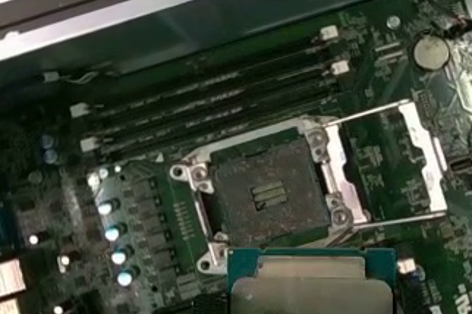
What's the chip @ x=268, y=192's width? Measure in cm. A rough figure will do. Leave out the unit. 6
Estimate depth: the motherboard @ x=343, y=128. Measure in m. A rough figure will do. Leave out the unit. 0.34
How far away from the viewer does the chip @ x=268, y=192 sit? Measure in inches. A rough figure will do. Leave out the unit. 13
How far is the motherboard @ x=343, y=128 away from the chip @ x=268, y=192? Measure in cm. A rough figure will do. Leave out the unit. 6
